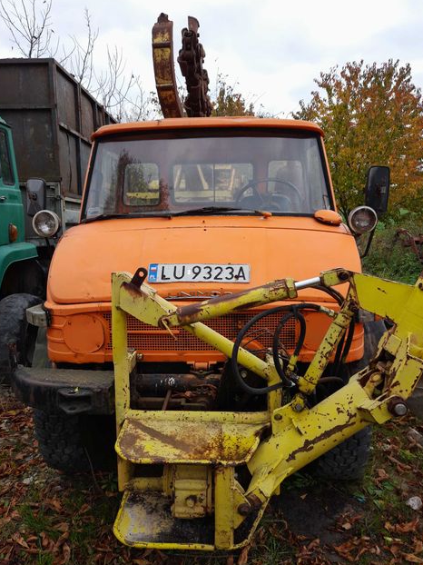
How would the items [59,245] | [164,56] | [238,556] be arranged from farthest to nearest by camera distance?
[164,56] → [59,245] → [238,556]

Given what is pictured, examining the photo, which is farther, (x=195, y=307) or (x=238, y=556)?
(x=238, y=556)

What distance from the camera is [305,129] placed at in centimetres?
356

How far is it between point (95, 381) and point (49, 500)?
120cm

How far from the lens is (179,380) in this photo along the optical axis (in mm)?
2585

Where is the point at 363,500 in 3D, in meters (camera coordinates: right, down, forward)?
(1.03, 1.48, 3.15)

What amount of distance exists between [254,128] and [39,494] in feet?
10.1

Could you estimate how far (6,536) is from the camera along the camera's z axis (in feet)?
9.27

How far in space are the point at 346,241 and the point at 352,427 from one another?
50.0 inches

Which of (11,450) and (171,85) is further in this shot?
(171,85)

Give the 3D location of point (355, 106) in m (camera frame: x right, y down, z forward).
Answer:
(3.22, -3.93, 10.39)

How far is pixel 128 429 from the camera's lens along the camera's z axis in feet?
7.60

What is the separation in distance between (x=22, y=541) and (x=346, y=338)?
227 cm

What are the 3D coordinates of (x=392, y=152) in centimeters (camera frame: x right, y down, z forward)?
(402, -289, 1030)

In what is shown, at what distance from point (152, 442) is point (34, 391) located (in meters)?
0.77

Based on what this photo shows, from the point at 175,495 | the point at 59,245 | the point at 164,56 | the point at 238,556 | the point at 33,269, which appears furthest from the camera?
the point at 33,269

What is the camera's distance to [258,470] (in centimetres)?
228

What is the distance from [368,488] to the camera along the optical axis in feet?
10.7

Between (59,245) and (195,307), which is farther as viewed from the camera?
(59,245)

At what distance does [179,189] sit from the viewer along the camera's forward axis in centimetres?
361

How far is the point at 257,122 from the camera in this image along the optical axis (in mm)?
3510

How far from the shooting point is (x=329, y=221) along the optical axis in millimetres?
3222

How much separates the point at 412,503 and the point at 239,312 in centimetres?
189
